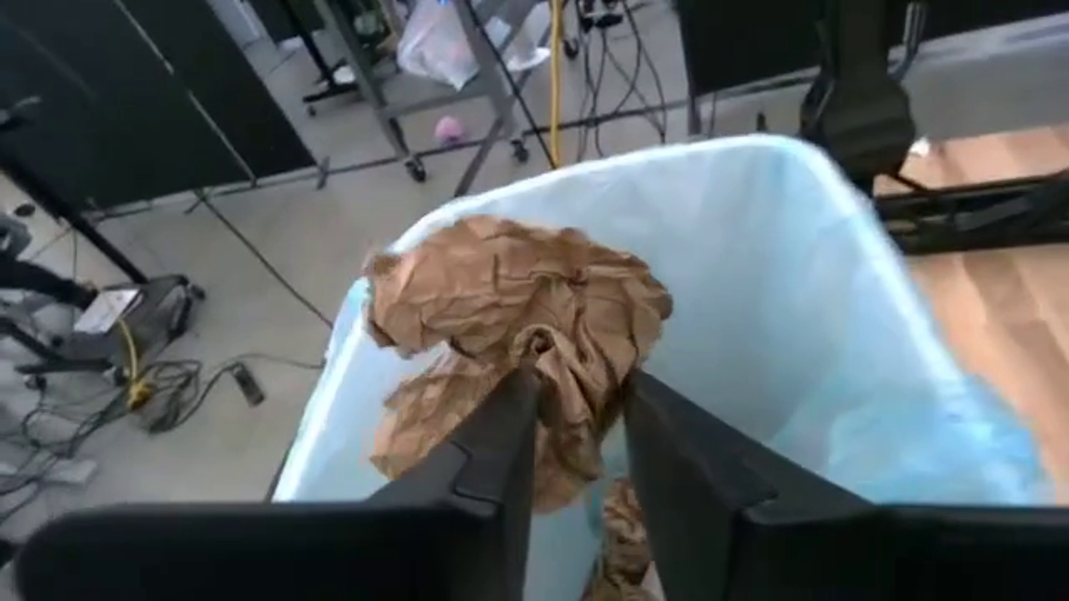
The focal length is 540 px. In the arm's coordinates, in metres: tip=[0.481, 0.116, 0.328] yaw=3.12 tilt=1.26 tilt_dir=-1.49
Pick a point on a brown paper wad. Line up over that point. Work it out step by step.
Brown paper wad: at (508, 326)
Spot straight below the gripper: (589, 400)
Error right in the picture ≈ -0.011 m
Error up in the picture ≈ 0.007 m
Picture right, in the arm's axes = (cos(yaw), sin(yaw)) = (cos(3.12), sin(3.12)) = (-1.000, 0.022)
Picture up, in the arm's axes = (-sin(yaw), cos(yaw)) = (-0.022, -1.000)
Move = error right × picture right + error up × picture up = -0.011 × (-1.000, 0.022) + 0.007 × (-0.022, -1.000) = (0.011, -0.007) m
Goal = tip + move = (0.481, 0.116) + (0.011, -0.007) = (0.492, 0.109) m
Distance to move = √(0.011² + (-0.007)²) = 0.013 m
Already lined up (within 0.02 m)? 0.013 < 0.02, so yes
